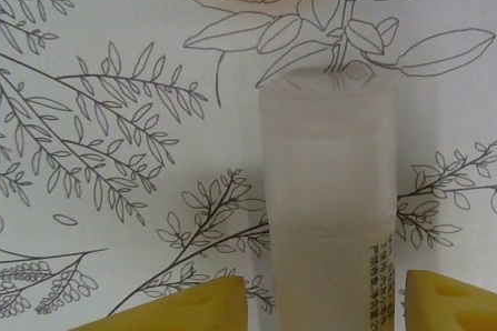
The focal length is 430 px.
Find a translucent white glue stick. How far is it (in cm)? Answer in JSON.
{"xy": [326, 121], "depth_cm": 7.3}
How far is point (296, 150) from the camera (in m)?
0.074
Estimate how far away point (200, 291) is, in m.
0.083
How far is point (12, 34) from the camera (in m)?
0.093
